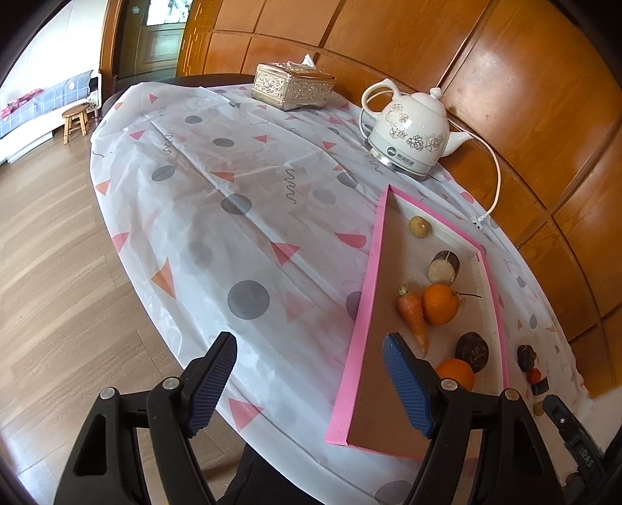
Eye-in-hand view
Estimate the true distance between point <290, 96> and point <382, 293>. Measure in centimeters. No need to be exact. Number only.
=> 45
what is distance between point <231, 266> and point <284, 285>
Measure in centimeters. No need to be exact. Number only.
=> 4
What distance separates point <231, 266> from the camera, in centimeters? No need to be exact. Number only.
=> 18
